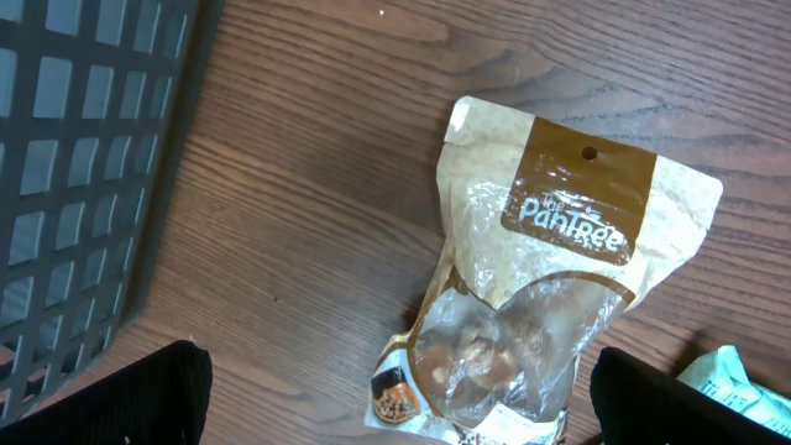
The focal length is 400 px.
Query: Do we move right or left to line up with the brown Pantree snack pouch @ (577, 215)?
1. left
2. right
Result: 2. right
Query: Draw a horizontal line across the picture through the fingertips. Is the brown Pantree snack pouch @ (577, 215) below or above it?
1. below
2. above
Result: 2. above
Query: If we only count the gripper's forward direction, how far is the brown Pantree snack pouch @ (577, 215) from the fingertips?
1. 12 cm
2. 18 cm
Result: 1. 12 cm
